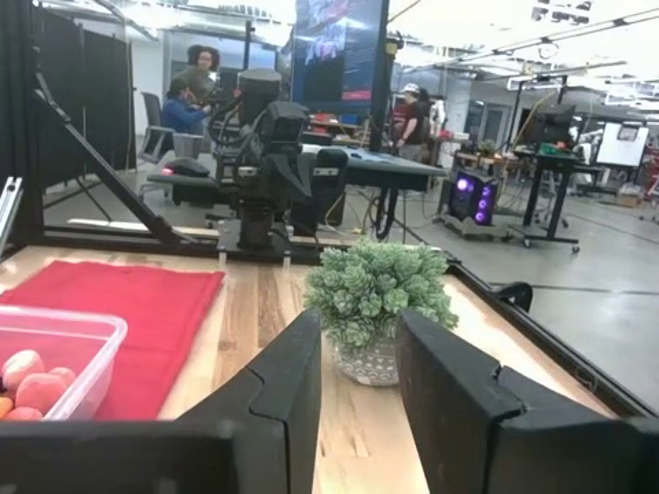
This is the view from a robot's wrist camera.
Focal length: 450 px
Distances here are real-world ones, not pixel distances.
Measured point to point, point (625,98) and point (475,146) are 1.92 m apart.
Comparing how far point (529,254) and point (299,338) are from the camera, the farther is point (529,254).
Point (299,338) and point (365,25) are 1.25 m apart.
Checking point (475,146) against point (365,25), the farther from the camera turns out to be point (475,146).
